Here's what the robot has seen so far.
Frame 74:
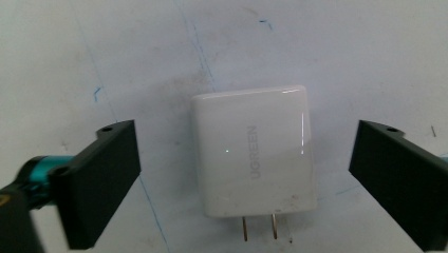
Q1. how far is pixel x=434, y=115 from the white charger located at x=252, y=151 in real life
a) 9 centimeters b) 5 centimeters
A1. a)

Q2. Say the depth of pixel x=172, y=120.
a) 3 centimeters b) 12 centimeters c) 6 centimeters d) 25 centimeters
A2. b)

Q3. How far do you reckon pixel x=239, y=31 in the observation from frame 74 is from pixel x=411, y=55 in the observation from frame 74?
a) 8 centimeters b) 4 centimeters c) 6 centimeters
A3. a)

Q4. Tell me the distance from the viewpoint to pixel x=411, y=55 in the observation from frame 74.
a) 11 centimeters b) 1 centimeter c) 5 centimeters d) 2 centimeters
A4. a)

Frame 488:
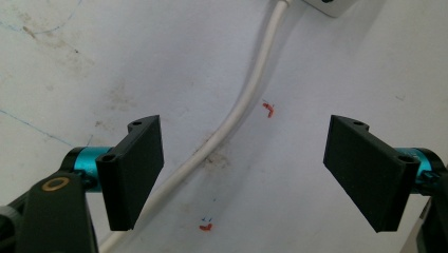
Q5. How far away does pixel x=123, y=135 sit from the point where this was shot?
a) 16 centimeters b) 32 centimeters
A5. a)

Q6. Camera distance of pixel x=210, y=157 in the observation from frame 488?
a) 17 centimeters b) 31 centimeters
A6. a)

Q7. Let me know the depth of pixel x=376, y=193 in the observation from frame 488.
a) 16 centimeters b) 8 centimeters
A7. b)

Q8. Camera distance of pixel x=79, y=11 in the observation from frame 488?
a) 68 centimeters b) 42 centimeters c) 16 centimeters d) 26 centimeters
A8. c)

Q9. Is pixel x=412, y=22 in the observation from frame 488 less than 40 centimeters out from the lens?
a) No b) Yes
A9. b)

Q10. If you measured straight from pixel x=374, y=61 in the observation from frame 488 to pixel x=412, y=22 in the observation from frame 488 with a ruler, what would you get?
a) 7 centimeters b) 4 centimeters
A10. b)

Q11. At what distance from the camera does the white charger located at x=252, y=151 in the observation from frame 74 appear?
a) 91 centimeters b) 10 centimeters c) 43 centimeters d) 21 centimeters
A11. b)

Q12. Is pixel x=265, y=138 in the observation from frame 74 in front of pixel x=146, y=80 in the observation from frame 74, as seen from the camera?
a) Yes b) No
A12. a)

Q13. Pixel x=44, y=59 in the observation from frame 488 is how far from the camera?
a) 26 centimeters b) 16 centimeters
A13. b)

